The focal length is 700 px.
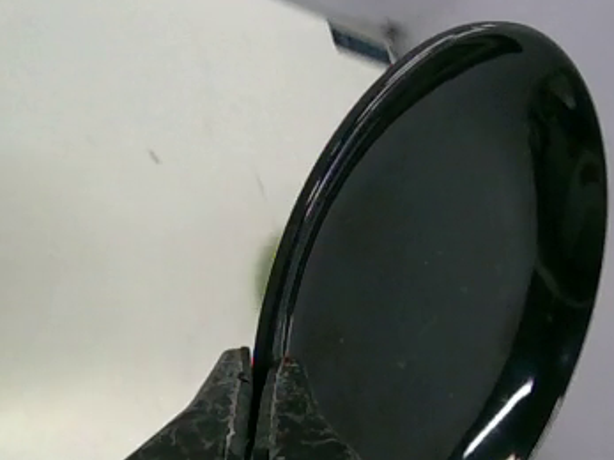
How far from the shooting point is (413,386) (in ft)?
0.705

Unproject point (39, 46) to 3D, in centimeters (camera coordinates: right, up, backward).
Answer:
(-20.1, 13.7, -52.8)

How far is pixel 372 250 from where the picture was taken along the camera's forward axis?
0.183 meters

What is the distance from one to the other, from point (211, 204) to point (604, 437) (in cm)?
48.7

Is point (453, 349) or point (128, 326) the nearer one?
point (453, 349)

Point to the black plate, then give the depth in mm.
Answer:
(446,269), 212 mm

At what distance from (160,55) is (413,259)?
47.3cm

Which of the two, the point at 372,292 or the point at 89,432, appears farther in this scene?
the point at 89,432

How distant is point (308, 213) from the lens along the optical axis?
141mm

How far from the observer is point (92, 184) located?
1.688 ft

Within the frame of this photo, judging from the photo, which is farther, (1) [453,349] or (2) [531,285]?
(2) [531,285]

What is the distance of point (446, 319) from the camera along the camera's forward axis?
219 millimetres

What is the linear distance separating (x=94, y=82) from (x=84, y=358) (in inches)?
8.78

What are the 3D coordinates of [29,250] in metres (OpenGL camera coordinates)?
(-0.185, -0.014, -0.459)

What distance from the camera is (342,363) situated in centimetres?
18.5

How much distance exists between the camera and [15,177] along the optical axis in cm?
47.2

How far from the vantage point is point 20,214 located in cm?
46.4

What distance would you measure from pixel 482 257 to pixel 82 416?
0.317 meters
